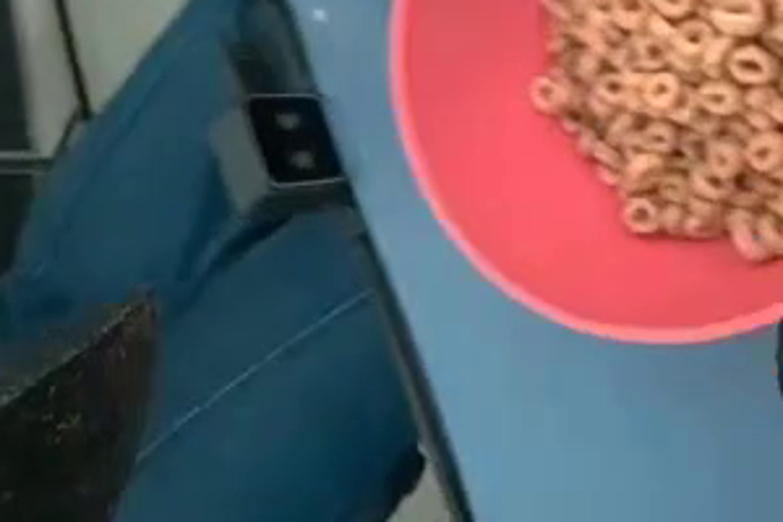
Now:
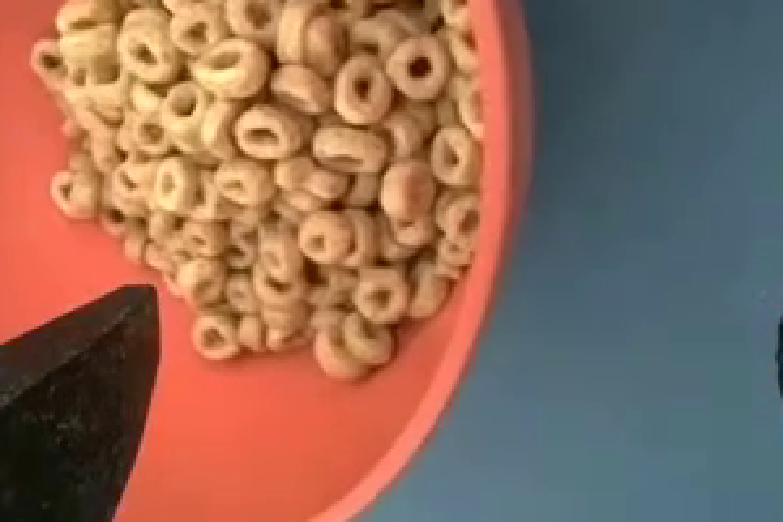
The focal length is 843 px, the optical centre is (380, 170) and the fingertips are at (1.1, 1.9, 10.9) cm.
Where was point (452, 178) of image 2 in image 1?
out of view
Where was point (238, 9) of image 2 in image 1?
out of view
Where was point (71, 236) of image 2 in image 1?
[538, 124]
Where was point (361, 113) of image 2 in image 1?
out of view
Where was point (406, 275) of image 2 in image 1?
out of view
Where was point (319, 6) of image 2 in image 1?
out of view
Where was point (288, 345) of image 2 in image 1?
[699, 233]
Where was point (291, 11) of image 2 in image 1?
out of view
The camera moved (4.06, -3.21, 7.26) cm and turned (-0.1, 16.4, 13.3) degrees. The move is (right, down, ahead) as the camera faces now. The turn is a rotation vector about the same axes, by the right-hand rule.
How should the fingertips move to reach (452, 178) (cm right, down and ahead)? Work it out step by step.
Match in image 1: out of view, so can't triangulate
Depth by eye ~ 14.2 cm
Right of the camera = (x - centre x) * depth / focal length = (452 - 380) * 14.2 / 843 = 1.2 cm
Down from the camera = (y - centre y) * depth / focal length = (178 - 170) * 14.2 / 843 = 0.1 cm
From the fingertips = (right, down, depth) - fingertips = (1.2, 0.1, 14.2) - (1.1, 1.9, 10.9) = (0.1, -1.8, 3.3) cm
Between the fingers? no
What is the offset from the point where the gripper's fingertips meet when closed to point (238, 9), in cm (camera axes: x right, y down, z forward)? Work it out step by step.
Match in image 1: out of view, so can't triangulate
Depth by eye ~ 14.2 cm
Right of the camera = (x - centre x) * depth / focal length = (238 - 380) * 14.2 / 843 = -2.4 cm
Down from the camera = (y - centre y) * depth / focal length = (9 - 170) * 14.2 / 843 = -2.7 cm
From the fingertips = (right, down, depth) - fingertips = (-2.4, -2.7, 14.2) - (1.1, 1.9, 10.9) = (-3.5, -4.6, 3.3) cm
Between the fingers? no
